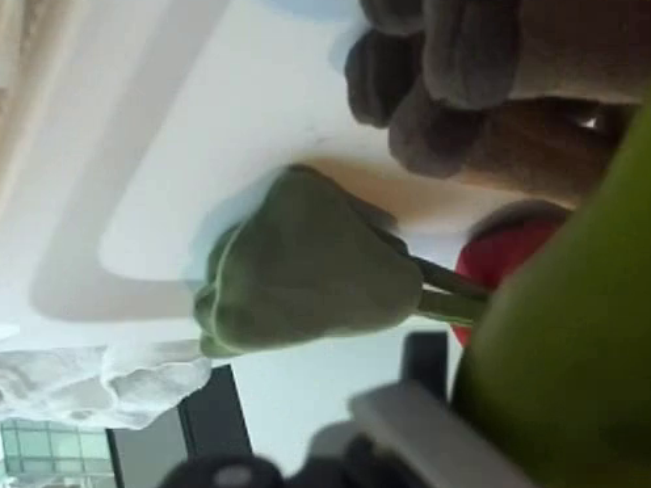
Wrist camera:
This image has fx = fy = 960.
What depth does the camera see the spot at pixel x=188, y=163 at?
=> The spot at pixel x=188, y=163 sits about 30.1 cm away.
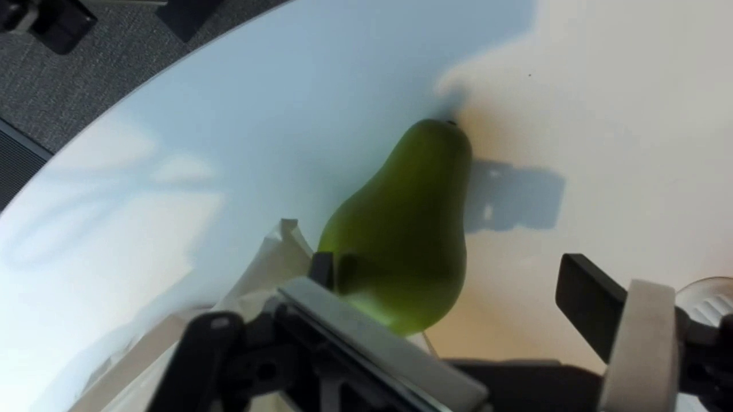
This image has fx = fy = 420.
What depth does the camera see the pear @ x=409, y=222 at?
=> The pear @ x=409, y=222 sits about 15.9 cm away.
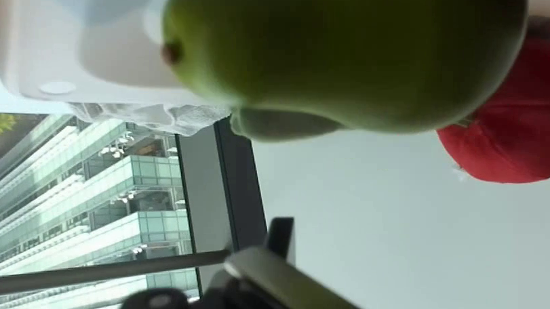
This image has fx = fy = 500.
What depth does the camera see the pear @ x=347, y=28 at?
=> The pear @ x=347, y=28 sits about 11.5 cm away.
